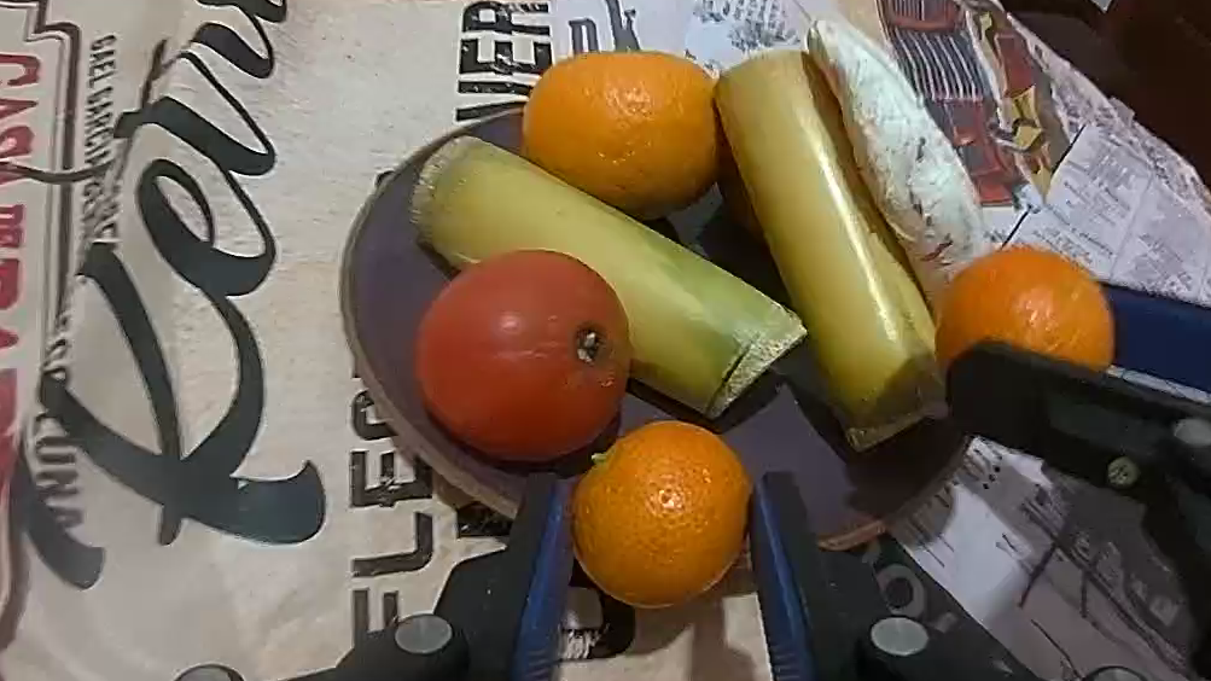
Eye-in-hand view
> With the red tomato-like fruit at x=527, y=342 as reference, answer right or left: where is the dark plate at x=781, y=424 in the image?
right
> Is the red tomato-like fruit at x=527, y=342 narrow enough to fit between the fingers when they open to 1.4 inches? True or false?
false
